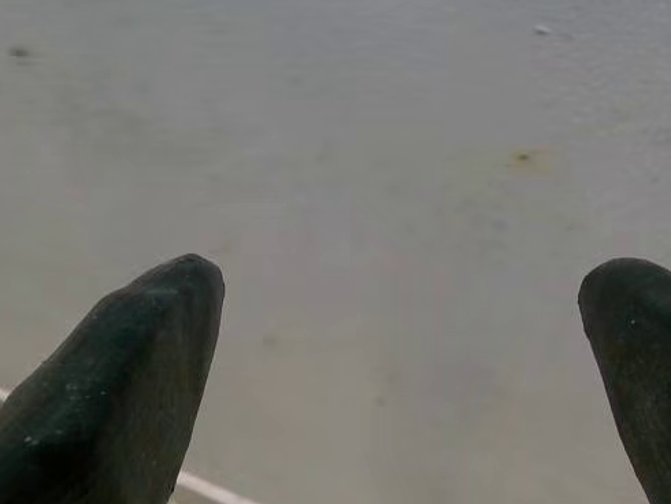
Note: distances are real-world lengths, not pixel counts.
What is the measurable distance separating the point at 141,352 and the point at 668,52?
234 mm

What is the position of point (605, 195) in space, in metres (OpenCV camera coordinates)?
(0.131, -0.028, 0.264)

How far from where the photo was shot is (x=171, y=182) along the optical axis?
0.379 m

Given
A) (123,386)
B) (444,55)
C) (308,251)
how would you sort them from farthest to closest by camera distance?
(308,251) > (444,55) > (123,386)

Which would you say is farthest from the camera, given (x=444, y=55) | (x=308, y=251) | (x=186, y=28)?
(x=308, y=251)

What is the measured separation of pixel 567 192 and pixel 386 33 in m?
0.117

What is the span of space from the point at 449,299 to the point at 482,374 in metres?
0.066

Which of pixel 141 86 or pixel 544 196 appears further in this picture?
pixel 141 86

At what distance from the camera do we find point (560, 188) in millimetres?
272

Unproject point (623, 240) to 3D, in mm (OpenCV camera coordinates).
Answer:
(145, -6, 275)

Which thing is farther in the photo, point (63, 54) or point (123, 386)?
point (63, 54)

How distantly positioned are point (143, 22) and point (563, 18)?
8.61 inches

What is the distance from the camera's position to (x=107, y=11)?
0.312 metres

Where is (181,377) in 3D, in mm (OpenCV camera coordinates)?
(-22, 18, 82)

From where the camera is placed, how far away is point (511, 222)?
0.294 meters

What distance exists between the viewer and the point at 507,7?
0.753ft

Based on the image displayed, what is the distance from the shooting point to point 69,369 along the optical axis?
0.210ft

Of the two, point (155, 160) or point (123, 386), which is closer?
point (123, 386)

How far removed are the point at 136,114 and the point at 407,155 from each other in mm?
179

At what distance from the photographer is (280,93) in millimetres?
301

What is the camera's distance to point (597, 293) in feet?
0.314

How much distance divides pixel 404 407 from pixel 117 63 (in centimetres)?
31.2

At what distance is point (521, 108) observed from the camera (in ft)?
0.835
